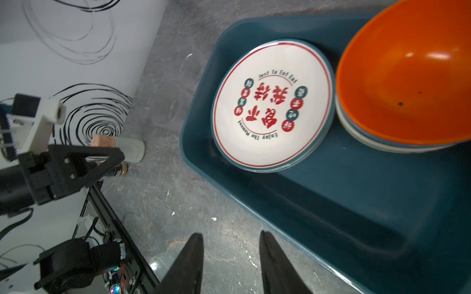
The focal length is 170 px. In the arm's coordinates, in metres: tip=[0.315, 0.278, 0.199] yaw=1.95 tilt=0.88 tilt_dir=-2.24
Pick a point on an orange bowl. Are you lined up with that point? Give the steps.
Orange bowl: at (404, 67)
Spot straight below the gripper: (290, 211)
Offset right in the picture: about 0.128 m
Offset up in the picture: about 0.128 m
Picture right, in the arm's axes = (cos(yaw), sin(yaw)) = (cos(1.95), sin(1.95)) = (-0.370, 0.929)
Picture up, in the arm's axes = (-sin(yaw), cos(yaw)) = (-0.929, -0.370)
Move = offset right * picture right + offset up * picture up = 0.128 * (-0.370, 0.929) + 0.128 * (-0.929, -0.370) = (-0.166, 0.072) m
New position = tip + move = (0.315, 0.278) + (-0.166, 0.072) = (0.149, 0.350) m
Length of the move = sqrt((-0.166)^2 + 0.072^2) = 0.181 m
Lined up (within 0.02 m)? 0.181 >= 0.02, so no
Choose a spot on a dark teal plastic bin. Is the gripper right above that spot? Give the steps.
Dark teal plastic bin: at (373, 210)
Spot straight below the gripper: (290, 211)
Offset right in the picture: about 0.096 m
Offset up in the picture: about 0.004 m
Picture right, in the arm's axes = (cos(yaw), sin(yaw)) = (cos(1.95), sin(1.95)) = (-0.370, 0.929)
Picture up, in the arm's axes = (-sin(yaw), cos(yaw)) = (-0.929, -0.370)
Move = offset right * picture right + offset up * picture up = 0.096 * (-0.370, 0.929) + 0.004 * (-0.929, -0.370) = (-0.039, 0.088) m
New position = tip + move = (0.315, 0.278) + (-0.039, 0.088) = (0.276, 0.366) m
Length of the move = sqrt((-0.039)^2 + 0.088^2) = 0.096 m
Lined up (within 0.02 m)? 0.096 >= 0.02, so no
